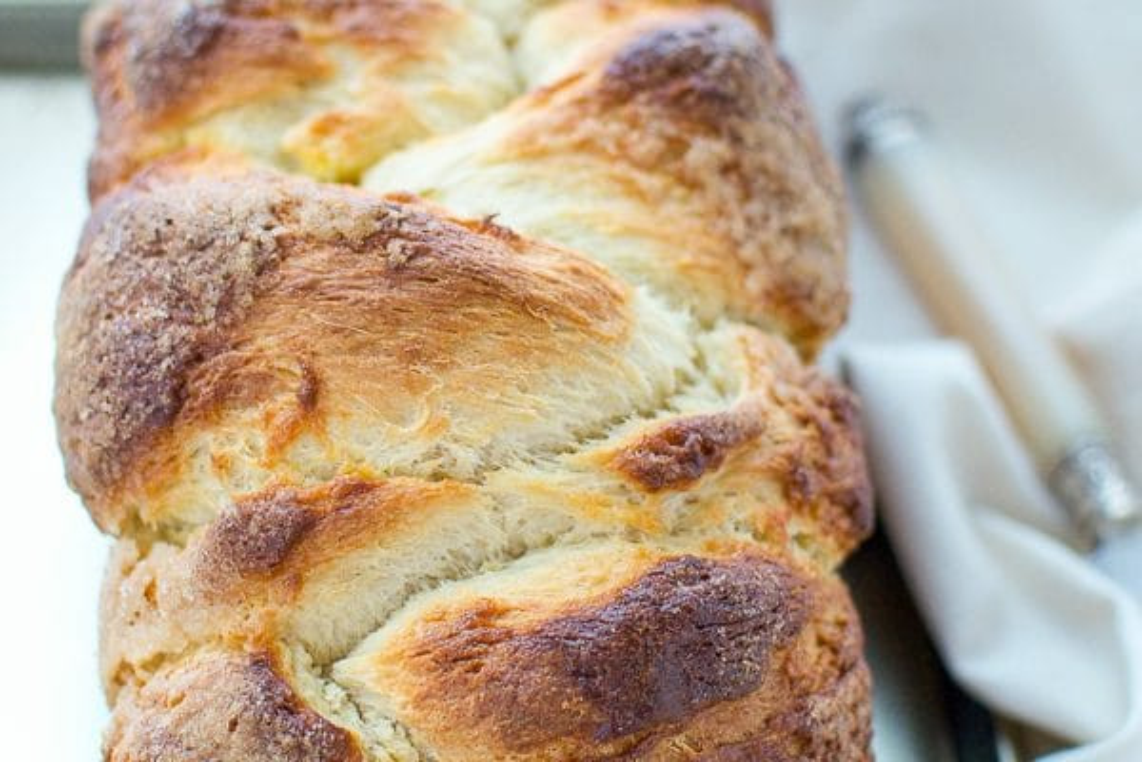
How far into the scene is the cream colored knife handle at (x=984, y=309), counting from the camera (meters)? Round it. 0.43 m
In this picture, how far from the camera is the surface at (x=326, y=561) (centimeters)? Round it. 30 cm
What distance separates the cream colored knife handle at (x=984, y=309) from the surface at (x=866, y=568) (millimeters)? 63 mm
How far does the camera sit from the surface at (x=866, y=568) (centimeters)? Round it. 40 cm
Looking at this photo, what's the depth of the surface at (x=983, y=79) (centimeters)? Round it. 48 cm
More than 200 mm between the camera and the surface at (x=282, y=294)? yes
